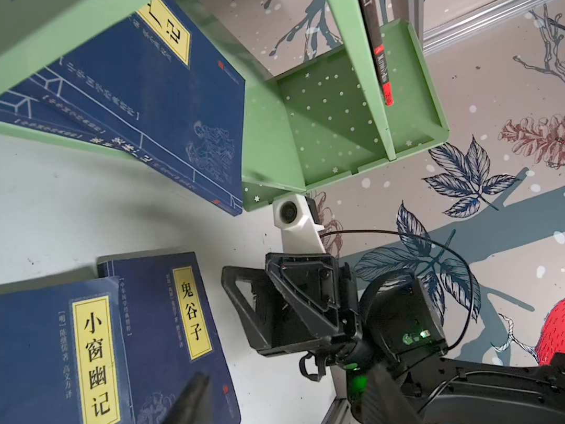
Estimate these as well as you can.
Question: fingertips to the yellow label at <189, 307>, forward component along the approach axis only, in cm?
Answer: approx. 23.9 cm

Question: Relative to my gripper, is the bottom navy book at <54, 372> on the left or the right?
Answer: left

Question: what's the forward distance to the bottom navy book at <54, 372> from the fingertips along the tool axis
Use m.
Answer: approx. 0.109 m

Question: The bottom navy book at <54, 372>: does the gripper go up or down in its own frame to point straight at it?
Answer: down

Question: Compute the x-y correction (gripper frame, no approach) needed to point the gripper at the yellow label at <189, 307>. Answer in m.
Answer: left 0.107 m, then down 0.209 m

